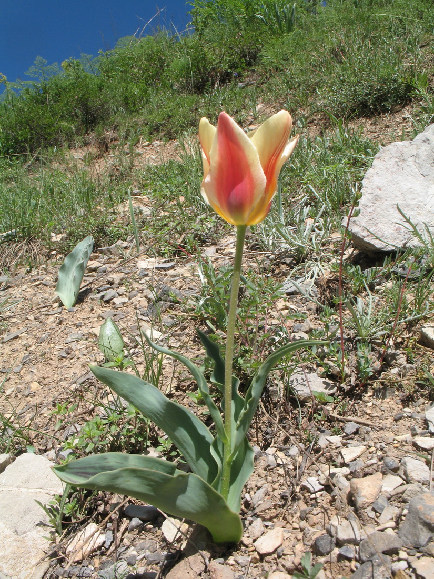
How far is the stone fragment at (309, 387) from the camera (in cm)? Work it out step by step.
Edge pixels: (290, 386), (336, 387)
Actual size: about 3.8 cm
Apparent size = sqrt((336 - 290)^2 + (387 - 386)^2) = 46 px
Focal length: about 580 px
Distance = focal length * actual size / apparent size = 580 * 3.8 / 46 = 47.9 cm
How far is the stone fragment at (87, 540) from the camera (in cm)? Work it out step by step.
Edge pixels: (69, 556), (100, 530)
Actual size: about 2.8 cm
Apparent size = sqrt((100 - 69)^2 + (556 - 530)^2) = 40 px
Distance = focal length * actual size / apparent size = 580 * 2.8 / 40 = 40.6 cm
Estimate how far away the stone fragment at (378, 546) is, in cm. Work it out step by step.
Edge pixels: (359, 554), (402, 541)
Actual size: about 2.6 cm
Apparent size = sqrt((402 - 359)^2 + (554 - 541)^2) = 45 px
Distance = focal length * actual size / apparent size = 580 * 2.6 / 45 = 33.5 cm
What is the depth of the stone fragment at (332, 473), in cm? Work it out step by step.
Edge pixels: (319, 482), (348, 468)
Actual size: about 2.2 cm
Apparent size = sqrt((348 - 319)^2 + (482 - 468)^2) = 32 px
Distance = focal length * actual size / apparent size = 580 * 2.2 / 32 = 39.9 cm
